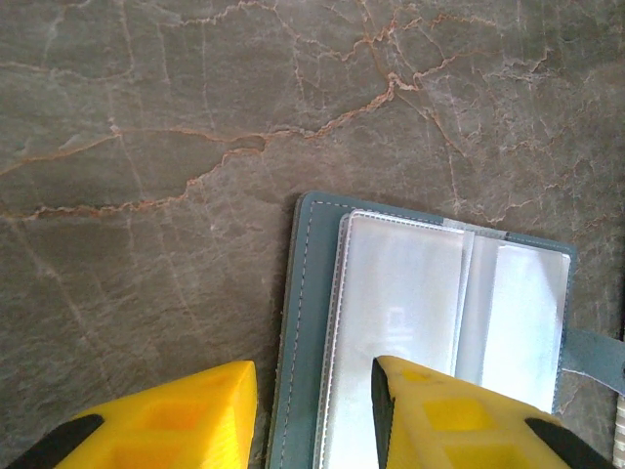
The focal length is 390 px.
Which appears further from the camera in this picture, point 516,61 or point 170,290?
point 516,61

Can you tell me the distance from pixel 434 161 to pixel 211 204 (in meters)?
0.086

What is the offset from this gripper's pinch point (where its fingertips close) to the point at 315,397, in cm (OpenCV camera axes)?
(0.1, 1.2, 1.6)

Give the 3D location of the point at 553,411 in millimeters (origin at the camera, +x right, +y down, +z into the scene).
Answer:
(119, 85, 184)

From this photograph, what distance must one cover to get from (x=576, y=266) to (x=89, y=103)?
231mm

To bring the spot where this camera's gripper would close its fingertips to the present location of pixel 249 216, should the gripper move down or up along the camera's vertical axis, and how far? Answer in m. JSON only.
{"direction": "up", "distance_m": 0.040}

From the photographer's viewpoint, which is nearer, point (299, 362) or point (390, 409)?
point (390, 409)

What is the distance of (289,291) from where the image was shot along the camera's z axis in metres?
0.107

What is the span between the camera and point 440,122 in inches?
5.64

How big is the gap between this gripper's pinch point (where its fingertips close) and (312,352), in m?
0.016

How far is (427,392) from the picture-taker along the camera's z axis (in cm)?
7.2

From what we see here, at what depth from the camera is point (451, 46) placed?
14.5 cm

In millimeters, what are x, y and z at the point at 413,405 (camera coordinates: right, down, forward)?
(19, 30, 67)

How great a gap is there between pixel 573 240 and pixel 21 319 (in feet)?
0.771

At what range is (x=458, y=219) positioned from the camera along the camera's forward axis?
0.494 feet

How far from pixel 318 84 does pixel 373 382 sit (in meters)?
0.084

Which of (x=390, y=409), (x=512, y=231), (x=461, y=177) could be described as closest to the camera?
(x=390, y=409)

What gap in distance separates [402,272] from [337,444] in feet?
0.180

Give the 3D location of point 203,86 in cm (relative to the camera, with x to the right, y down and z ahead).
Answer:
(-2.6, -3.7, 9.6)

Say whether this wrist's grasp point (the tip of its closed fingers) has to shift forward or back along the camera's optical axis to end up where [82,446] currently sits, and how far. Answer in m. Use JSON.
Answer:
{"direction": "back", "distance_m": 0.036}

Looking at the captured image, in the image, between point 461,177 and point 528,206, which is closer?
point 461,177

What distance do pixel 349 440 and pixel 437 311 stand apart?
0.165ft

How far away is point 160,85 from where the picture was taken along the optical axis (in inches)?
3.56

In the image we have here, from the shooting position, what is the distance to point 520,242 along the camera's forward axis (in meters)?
0.162

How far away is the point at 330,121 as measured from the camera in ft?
0.383

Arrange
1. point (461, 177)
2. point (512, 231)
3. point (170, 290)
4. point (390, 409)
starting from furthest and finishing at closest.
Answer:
point (512, 231), point (461, 177), point (170, 290), point (390, 409)

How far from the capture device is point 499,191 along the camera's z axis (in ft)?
0.539
